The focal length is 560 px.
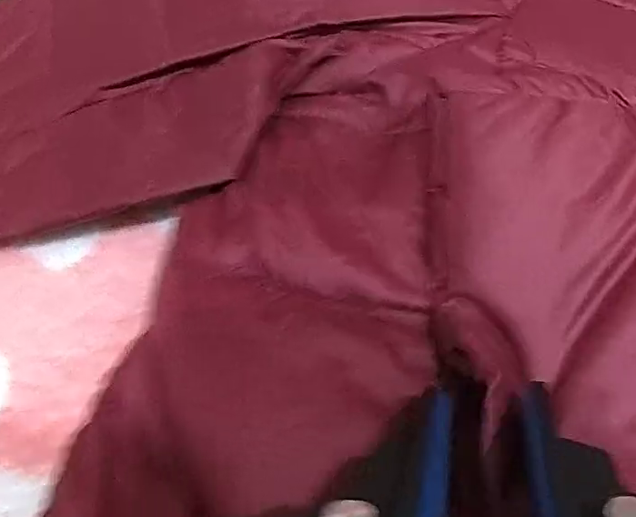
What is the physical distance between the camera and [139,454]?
0.402 feet

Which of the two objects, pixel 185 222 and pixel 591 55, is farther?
pixel 591 55

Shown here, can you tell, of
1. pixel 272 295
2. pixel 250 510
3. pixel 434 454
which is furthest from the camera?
pixel 272 295

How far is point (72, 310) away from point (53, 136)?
7.0 centimetres

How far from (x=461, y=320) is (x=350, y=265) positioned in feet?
0.108

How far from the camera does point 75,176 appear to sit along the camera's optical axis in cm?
17.8

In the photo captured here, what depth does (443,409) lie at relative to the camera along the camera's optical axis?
10.4cm

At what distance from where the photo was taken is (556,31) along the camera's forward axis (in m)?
0.191

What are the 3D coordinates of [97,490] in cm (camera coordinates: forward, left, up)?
(11.7, 5.5, -5.2)

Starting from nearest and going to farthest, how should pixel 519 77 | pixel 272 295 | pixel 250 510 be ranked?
pixel 250 510 < pixel 272 295 < pixel 519 77

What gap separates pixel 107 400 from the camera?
0.133 meters

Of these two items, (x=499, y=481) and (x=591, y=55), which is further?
(x=591, y=55)

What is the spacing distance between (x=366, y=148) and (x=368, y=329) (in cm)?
5.8

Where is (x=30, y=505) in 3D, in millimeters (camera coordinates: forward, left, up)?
(130, 84, -64)

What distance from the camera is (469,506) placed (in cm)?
10.5

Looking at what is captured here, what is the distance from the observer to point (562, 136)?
0.504 feet

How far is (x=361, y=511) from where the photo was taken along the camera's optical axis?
0.076 m

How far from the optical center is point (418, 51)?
0.186 meters

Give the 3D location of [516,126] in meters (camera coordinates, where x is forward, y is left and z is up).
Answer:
(0.156, -0.058, 0.040)

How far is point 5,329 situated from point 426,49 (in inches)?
6.70

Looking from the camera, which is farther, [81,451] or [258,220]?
[258,220]

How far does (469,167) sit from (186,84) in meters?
0.103

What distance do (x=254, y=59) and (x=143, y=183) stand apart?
5.6cm
